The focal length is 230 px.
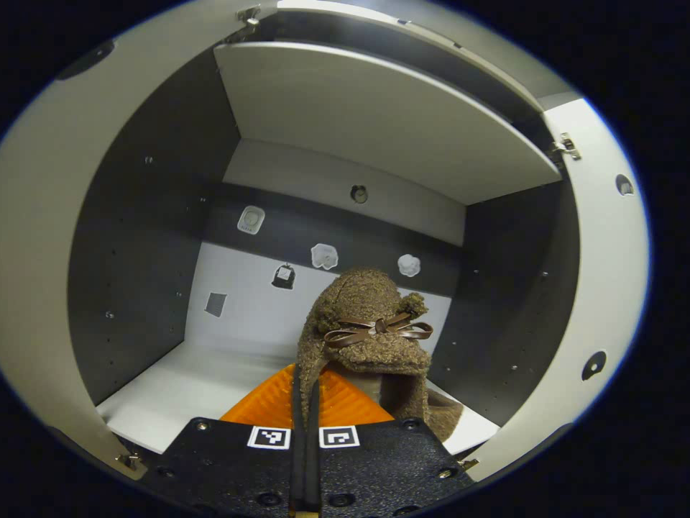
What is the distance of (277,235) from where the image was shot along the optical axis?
1.117 ft

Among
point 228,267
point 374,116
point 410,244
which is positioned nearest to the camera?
point 374,116

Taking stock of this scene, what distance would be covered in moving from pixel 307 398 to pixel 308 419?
0.068 feet

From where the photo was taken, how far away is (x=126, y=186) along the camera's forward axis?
0.352 ft

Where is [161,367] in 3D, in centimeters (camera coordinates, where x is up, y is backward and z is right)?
(-16.7, -20.0, -23.8)

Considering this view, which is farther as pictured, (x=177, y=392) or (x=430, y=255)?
(x=430, y=255)

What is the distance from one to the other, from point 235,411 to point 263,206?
1.065 feet

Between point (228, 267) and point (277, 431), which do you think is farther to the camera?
point (228, 267)

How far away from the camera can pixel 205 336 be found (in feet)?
1.041

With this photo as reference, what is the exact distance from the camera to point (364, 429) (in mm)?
62

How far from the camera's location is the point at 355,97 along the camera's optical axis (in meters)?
0.220

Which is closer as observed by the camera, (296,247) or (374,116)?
(374,116)

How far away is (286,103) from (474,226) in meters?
0.415

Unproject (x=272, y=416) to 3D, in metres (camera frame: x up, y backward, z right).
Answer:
(-0.076, -0.072, -0.027)

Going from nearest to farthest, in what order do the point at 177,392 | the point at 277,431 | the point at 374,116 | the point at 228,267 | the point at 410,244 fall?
the point at 277,431
the point at 177,392
the point at 374,116
the point at 228,267
the point at 410,244

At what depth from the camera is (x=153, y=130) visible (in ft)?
0.359

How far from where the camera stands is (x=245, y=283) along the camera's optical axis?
33.1 centimetres

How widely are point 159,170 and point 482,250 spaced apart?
49.7cm

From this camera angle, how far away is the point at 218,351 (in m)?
0.319

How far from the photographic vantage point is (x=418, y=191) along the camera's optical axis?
40.8 centimetres

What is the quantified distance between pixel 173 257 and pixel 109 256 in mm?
125

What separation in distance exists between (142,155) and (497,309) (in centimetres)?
49.7

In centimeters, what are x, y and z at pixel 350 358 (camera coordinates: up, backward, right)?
(-6.4, -12.1, 0.5)
